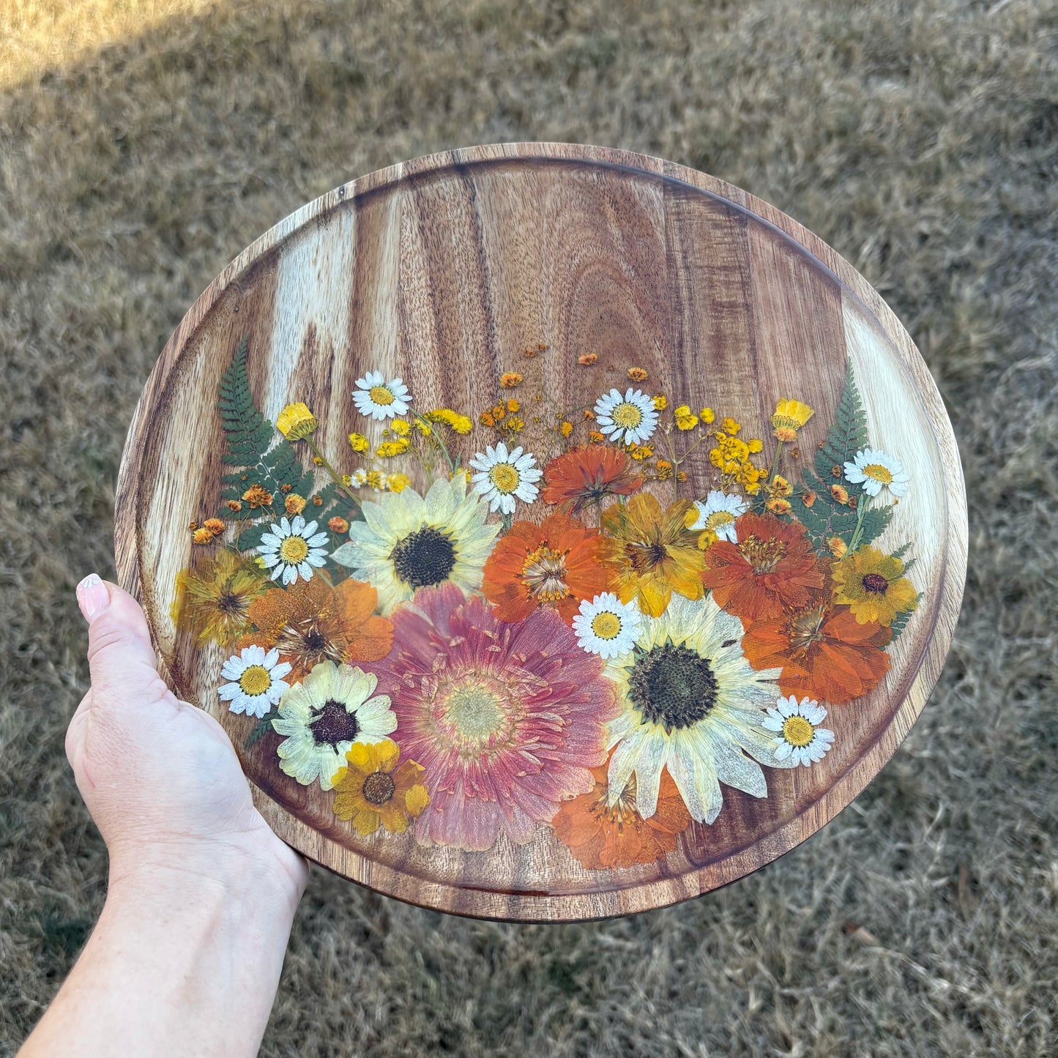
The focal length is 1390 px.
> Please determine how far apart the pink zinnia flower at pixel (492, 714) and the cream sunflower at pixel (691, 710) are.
About 7.3 centimeters, straight-line.
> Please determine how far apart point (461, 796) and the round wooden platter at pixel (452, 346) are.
About 17.6 centimeters, straight-line.
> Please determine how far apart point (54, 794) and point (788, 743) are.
About 36.5 centimeters, straight-line.
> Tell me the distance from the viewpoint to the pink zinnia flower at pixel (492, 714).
The depth is 50.8 centimeters.
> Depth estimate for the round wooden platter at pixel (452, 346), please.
Its depth is about 54.9 centimeters.
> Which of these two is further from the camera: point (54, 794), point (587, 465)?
Point (54, 794) is more distant.
